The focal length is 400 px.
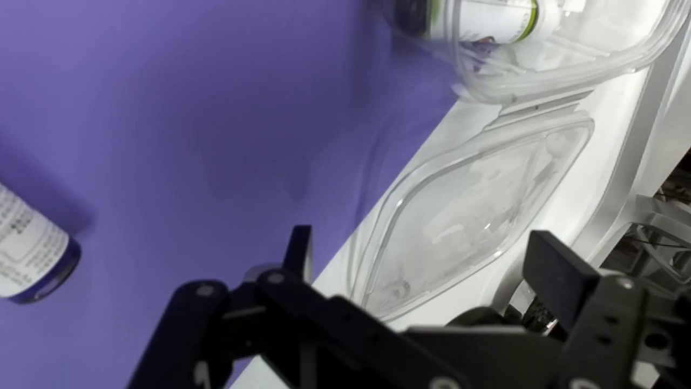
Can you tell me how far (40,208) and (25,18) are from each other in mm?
58

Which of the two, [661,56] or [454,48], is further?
[661,56]

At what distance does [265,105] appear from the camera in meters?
0.160

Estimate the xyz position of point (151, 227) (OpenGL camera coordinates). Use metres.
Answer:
(-0.076, -0.012, -0.154)

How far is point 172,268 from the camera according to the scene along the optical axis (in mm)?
167

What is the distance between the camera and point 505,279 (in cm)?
37.8

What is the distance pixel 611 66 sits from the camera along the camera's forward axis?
189mm

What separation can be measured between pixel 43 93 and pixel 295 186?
0.098 metres

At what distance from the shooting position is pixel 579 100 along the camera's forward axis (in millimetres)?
310

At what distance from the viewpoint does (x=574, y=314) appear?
0.416ft

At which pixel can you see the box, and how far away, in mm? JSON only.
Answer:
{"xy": [572, 81], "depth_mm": 180}

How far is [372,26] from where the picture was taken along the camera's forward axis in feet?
0.568

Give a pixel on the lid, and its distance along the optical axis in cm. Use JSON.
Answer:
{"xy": [454, 210], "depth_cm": 27.6}

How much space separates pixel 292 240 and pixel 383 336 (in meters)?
0.064

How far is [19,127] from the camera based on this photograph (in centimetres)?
11.8

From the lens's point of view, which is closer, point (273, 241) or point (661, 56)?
point (273, 241)

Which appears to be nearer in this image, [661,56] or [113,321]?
[113,321]

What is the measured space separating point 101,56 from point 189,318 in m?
0.085

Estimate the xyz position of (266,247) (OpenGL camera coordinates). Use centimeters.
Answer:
(-3.9, -2.5, -19.2)

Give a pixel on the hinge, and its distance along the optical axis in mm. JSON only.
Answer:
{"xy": [539, 110], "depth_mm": 282}
